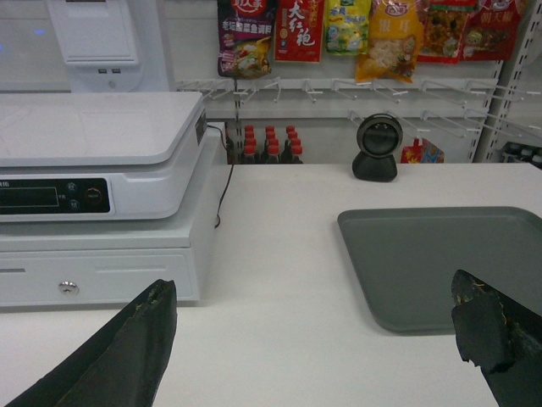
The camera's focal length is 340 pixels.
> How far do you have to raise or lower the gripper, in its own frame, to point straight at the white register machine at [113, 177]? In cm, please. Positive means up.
-6.7
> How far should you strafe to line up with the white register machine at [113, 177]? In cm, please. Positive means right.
-16.5
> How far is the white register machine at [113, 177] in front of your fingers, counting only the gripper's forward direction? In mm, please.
225
